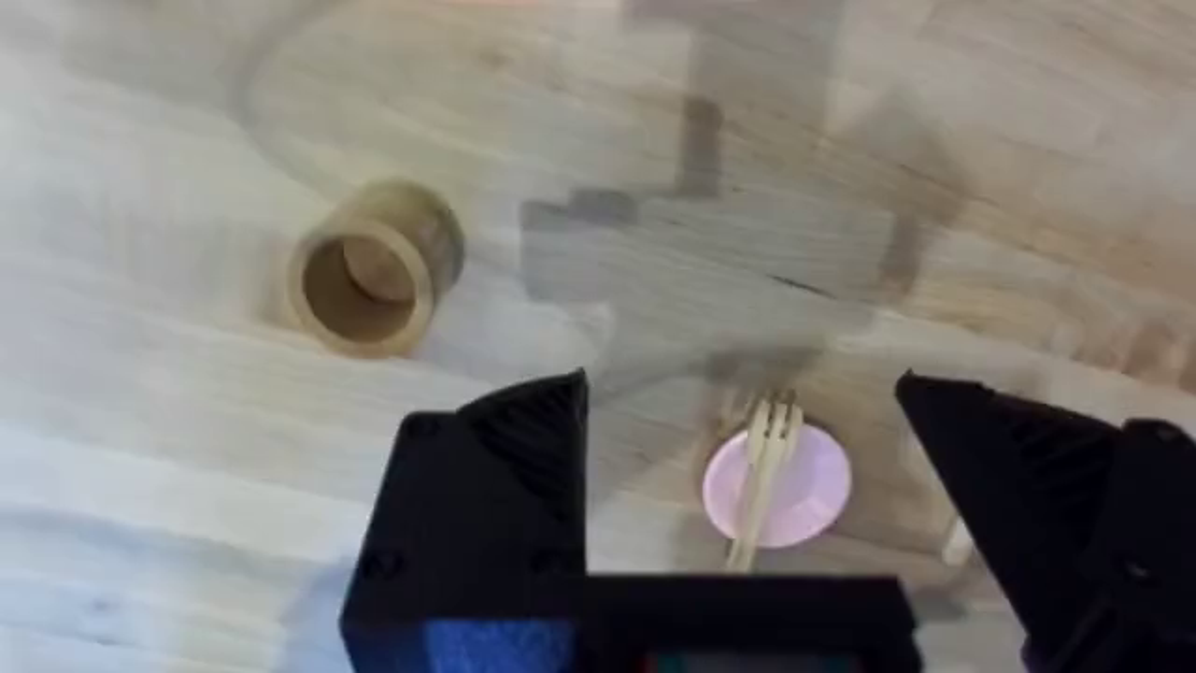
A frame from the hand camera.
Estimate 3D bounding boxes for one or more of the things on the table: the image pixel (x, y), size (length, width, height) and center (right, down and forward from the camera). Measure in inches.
brown wooden cup: [370, 279], [2.4, 2.2, 2.3], [-3.6, -1.2, 11.5] in

